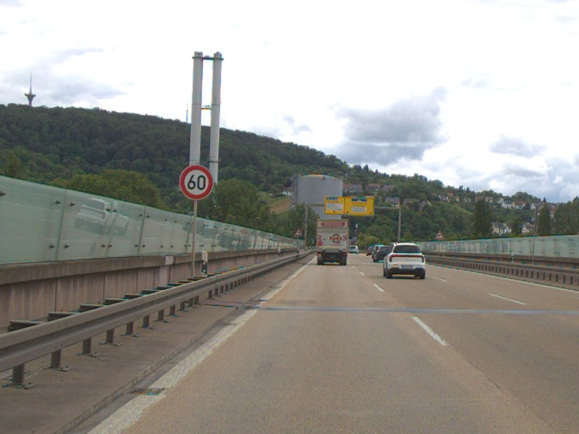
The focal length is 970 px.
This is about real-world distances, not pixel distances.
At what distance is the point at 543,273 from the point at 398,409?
1498 inches

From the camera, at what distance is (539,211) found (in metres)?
48.5

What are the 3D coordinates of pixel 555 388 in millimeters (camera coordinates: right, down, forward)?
(2959, 1822, 10567)

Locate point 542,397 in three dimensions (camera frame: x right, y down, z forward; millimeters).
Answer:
(2649, 1806, 9987)

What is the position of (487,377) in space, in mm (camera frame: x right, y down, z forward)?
(2374, 1829, 11445)

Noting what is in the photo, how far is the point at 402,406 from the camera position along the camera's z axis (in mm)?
9340

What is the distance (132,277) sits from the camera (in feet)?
64.3

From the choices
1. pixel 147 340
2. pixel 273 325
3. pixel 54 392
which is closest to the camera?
pixel 54 392

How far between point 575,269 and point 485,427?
31.7 m

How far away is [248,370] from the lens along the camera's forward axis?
39.4ft

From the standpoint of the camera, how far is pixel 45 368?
10.8 meters

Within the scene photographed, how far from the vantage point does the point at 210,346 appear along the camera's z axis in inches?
581

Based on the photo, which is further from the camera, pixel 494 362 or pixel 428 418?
pixel 494 362

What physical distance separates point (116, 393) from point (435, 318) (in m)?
12.0

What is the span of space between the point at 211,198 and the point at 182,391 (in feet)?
45.0

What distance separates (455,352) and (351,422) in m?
6.09

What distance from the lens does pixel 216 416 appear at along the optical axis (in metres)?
8.82

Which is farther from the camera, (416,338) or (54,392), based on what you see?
(416,338)

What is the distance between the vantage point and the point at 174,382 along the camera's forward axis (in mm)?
10969

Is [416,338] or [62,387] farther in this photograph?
[416,338]

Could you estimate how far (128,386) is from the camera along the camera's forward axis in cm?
1031

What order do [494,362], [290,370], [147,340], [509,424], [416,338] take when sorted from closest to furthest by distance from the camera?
[509,424]
[290,370]
[494,362]
[147,340]
[416,338]

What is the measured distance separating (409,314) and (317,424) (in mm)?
13599
